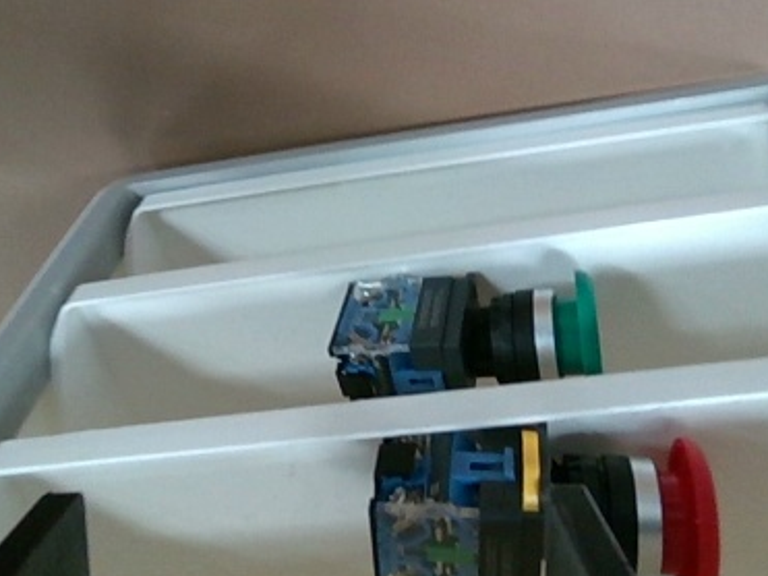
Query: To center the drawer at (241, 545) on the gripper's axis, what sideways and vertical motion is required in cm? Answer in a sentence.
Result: I'd say 2.5 centimeters left and 3.4 centimeters down.
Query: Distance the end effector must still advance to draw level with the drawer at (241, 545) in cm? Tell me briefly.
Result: 5.0 centimeters.
